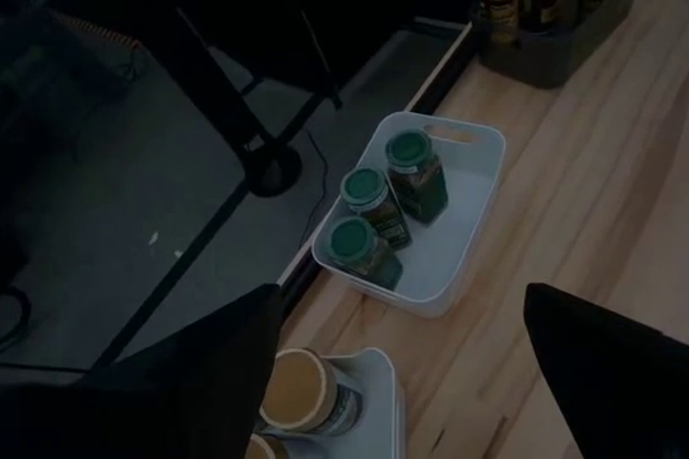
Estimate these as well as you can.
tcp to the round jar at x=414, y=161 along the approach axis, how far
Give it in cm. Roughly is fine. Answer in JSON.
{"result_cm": 28}

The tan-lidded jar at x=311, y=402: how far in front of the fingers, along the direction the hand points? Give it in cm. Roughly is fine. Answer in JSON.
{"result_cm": 14}

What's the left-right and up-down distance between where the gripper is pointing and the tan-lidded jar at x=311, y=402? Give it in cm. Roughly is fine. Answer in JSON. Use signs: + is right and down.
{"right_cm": -5, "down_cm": 16}

